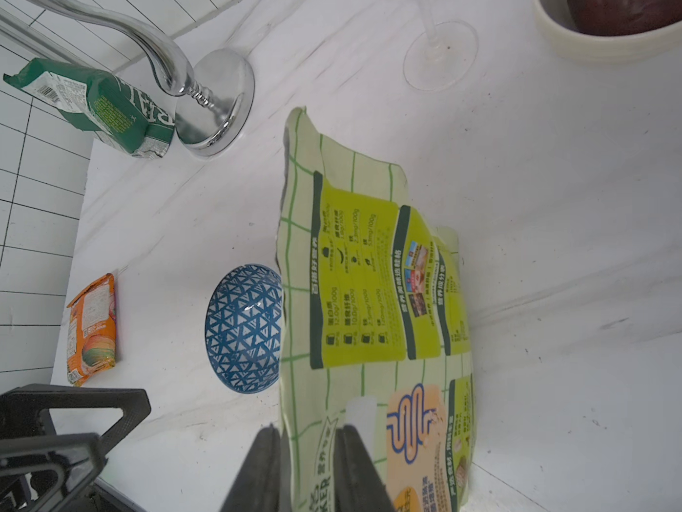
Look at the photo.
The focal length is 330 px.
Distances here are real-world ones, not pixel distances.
| the point at (541, 410) distance from the point at (111, 210) | 69.0 centimetres |
| nearest pick (the point at (165, 373), the point at (111, 210)) | the point at (165, 373) |
| estimated depth of the point at (29, 414) | 15.2 centimetres |
